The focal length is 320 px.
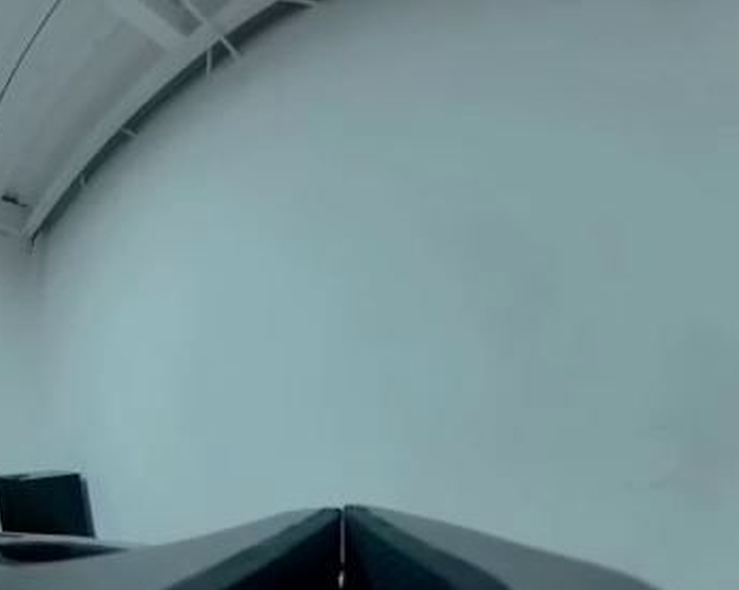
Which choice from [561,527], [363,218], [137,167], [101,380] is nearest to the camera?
[561,527]

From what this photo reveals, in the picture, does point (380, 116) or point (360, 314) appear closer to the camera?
point (360, 314)

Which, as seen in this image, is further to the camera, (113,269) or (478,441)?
(113,269)

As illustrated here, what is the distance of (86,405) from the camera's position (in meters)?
1.009

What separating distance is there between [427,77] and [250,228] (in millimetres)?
621

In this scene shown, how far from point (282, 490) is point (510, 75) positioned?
1136 mm

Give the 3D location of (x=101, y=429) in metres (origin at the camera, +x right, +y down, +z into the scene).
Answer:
(-1.046, 0.490, 0.940)

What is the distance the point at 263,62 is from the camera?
1.069 m

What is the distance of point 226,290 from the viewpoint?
84.1 cm

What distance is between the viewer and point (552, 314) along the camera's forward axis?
1.804 feet

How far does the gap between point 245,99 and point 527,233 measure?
3.387 feet

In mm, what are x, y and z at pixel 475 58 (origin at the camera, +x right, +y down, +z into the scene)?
(278, -620, 747)

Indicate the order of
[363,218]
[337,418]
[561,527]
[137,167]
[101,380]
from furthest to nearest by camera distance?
[137,167]
[101,380]
[363,218]
[337,418]
[561,527]

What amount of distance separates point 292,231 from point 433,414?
1.811ft

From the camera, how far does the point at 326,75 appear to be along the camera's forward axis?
0.917 metres

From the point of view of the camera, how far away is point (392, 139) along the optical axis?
0.768 metres

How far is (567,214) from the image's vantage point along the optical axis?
58.3 centimetres

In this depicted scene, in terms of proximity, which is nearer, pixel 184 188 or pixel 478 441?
pixel 478 441

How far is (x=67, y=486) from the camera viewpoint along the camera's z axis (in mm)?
876

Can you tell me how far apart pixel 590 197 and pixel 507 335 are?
328 mm

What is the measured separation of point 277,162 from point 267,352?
54.2 centimetres

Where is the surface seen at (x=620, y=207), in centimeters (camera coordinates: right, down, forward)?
(48.8, -18.4, 54.8)

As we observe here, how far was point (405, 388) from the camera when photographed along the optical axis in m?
0.609
